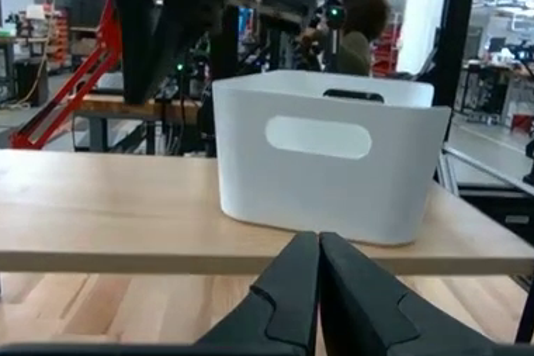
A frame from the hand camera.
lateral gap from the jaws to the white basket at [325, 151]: right 1.3 centimeters
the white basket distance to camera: 25.2 centimeters
